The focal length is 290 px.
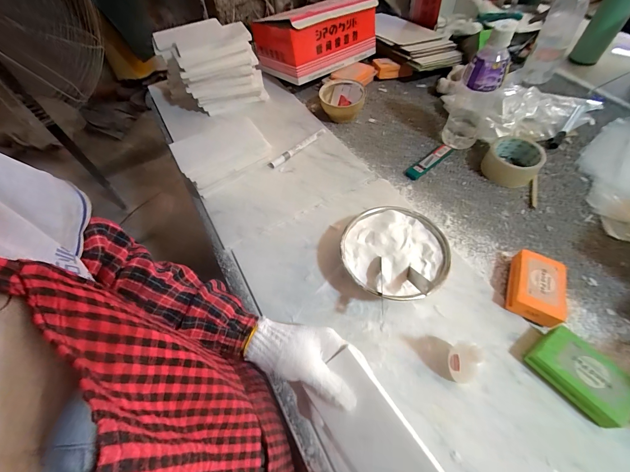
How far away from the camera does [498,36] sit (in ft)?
1.421

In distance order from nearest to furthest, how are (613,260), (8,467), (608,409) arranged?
1. (8,467)
2. (608,409)
3. (613,260)

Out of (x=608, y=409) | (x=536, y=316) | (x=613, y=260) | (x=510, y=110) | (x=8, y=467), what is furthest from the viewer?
(x=510, y=110)

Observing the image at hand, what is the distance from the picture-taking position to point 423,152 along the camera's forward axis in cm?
58.6

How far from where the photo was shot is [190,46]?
2.075 feet

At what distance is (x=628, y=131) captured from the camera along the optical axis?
1.923 feet

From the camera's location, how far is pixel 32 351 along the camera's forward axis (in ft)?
0.467

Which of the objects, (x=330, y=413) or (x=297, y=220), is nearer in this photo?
(x=330, y=413)

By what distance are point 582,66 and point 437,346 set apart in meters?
0.840

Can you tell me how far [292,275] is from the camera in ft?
1.463

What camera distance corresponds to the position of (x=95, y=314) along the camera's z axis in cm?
16.7

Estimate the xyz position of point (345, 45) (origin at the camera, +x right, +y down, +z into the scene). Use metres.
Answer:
(0.071, -0.447, 0.688)

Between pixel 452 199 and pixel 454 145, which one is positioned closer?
pixel 452 199

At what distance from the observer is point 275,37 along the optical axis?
683 millimetres

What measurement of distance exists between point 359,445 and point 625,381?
0.991 ft

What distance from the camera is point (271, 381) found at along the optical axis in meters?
0.384

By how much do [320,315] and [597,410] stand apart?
1.056ft

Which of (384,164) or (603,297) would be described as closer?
(603,297)

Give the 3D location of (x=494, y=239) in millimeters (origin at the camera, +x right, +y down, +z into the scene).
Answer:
(289, 6, 474)

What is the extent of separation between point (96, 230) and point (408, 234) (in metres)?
0.370

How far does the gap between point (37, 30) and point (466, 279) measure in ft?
4.579

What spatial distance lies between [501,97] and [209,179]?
0.604 m

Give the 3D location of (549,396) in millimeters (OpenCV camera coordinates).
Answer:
(274, 188, 343)
